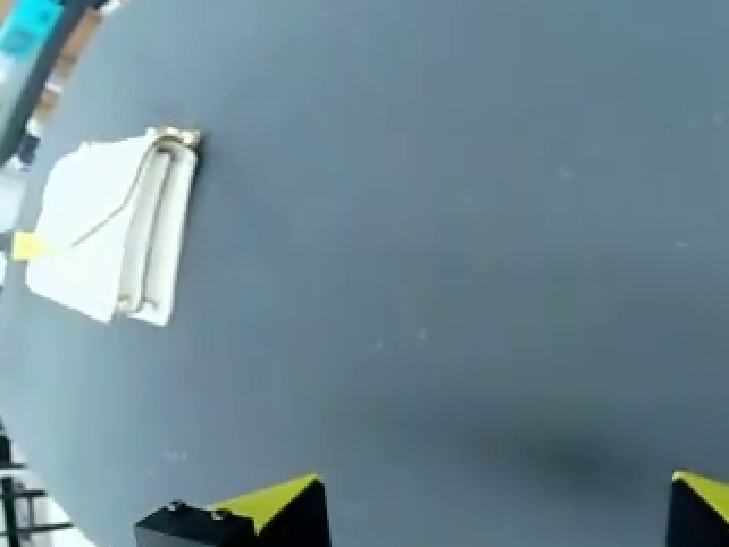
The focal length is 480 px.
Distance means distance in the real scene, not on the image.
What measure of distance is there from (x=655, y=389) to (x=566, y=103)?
146 millimetres

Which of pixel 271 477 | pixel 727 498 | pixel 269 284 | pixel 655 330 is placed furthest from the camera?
pixel 269 284

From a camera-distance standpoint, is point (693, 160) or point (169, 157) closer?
point (693, 160)

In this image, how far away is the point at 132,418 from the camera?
35.5cm

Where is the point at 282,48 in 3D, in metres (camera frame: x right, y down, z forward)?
(-0.073, -0.175, 0.350)

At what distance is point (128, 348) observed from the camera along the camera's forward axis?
373 millimetres

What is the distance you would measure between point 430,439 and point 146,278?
241mm

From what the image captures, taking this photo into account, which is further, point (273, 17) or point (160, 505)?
point (273, 17)

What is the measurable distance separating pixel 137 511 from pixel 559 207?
38.9 cm

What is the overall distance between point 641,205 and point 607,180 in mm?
20

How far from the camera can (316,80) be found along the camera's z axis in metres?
0.317

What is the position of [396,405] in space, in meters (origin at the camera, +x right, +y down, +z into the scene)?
(0.014, 0.064, 0.230)

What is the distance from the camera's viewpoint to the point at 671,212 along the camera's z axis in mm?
179

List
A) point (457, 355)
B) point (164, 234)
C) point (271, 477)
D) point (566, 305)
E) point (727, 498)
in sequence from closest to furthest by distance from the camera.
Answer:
point (727, 498), point (566, 305), point (457, 355), point (271, 477), point (164, 234)

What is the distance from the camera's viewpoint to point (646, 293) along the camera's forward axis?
0.584 ft

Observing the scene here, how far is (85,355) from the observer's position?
1.386 feet

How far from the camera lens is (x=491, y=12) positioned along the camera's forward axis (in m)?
0.255

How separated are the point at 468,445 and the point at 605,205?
0.418ft

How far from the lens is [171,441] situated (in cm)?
32.1

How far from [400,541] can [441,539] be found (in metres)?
0.023

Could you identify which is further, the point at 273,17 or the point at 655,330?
the point at 273,17

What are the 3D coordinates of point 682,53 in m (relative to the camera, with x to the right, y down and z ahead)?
(0.153, -0.119, 0.188)

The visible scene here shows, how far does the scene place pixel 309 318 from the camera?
0.884 ft
